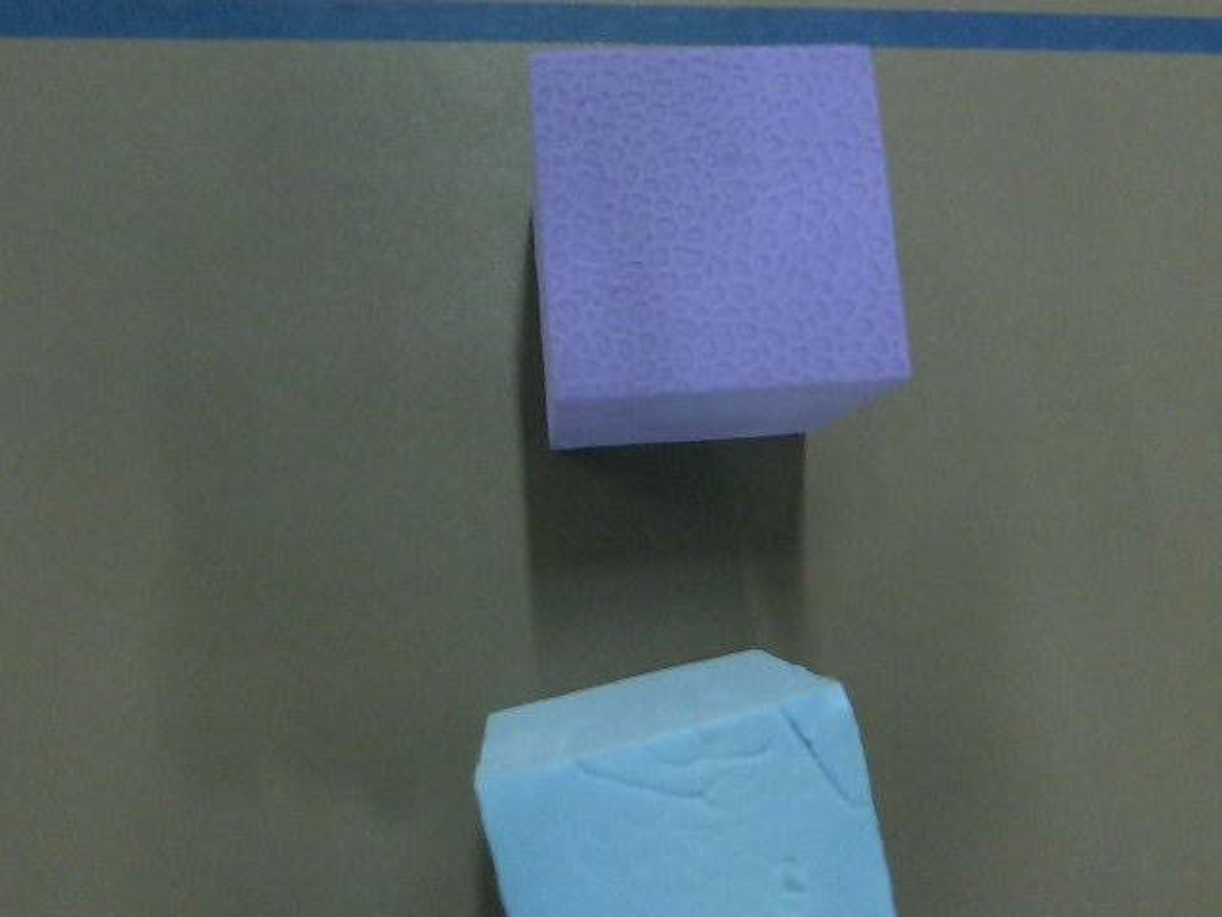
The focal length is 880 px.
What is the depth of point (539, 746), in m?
0.150
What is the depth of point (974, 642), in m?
0.204
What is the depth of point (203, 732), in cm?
18.6
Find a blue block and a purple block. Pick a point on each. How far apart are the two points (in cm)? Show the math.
Blue block: at (678, 801), depth ≈ 13.8 cm
Purple block: at (711, 241), depth ≈ 14.6 cm
Gap in the image plane ≈ 9.0 cm
Depth gap = 14.6 - 13.8 = 0.8 cm
Total distance = √(gap in the image plane² + depth gap²) = √(9.0² + 0.8²) = 9.0 cm
